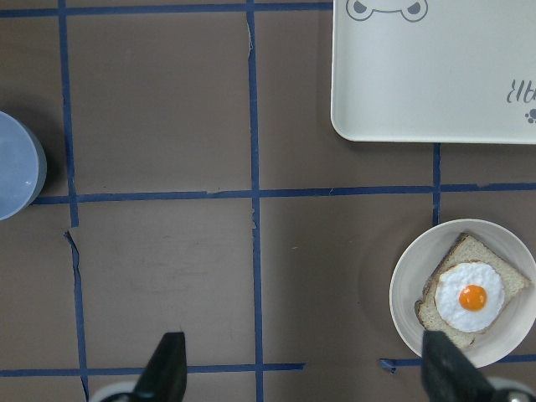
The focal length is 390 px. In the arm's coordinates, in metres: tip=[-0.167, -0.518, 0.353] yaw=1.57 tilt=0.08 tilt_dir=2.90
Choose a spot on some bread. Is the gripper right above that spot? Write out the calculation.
Bread: at (467, 249)
Going straight down, the gripper lands at: (276, 237)
Offset right in the picture ≈ 0.246 m
Offset up in the picture ≈ -0.018 m
Picture right, in the arm's axes = (cos(yaw), sin(yaw)) = (cos(1.57), sin(1.57)) = (0.001, 1.000)
Picture up, in the arm's axes = (-sin(yaw), cos(yaw)) = (-1.000, 0.001)
Move = offset right * picture right + offset up * picture up = 0.246 * (0.001, 1.000) + (-0.018) * (-1.000, 0.001) = (0.018, 0.246) m
New position = tip + move = (-0.167, -0.518) + (0.018, 0.246) = (-0.149, -0.272) m
Length of the move = sqrt(0.018^2 + 0.246^2) = 0.247 m
Lined up (within 0.02 m)? 0.247 >= 0.02, so no
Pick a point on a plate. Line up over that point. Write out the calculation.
Plate: at (425, 253)
Going straight down, the gripper lands at: (276, 237)
Offset right in the picture ≈ 0.196 m
Offset up in the picture ≈ -0.025 m
Picture right, in the arm's axes = (cos(yaw), sin(yaw)) = (cos(1.57), sin(1.57)) = (0.001, 1.000)
Picture up, in the arm's axes = (-sin(yaw), cos(yaw)) = (-1.000, 0.001)
Move = offset right * picture right + offset up * picture up = 0.196 * (0.001, 1.000) + (-0.025) * (-1.000, 0.001) = (0.025, 0.196) m
New position = tip + move = (-0.167, -0.518) + (0.025, 0.196) = (-0.142, -0.322) m
Length of the move = sqrt(0.025^2 + 0.196^2) = 0.198 m
Lined up already (within 0.02 m)? 0.198 >= 0.02, so no
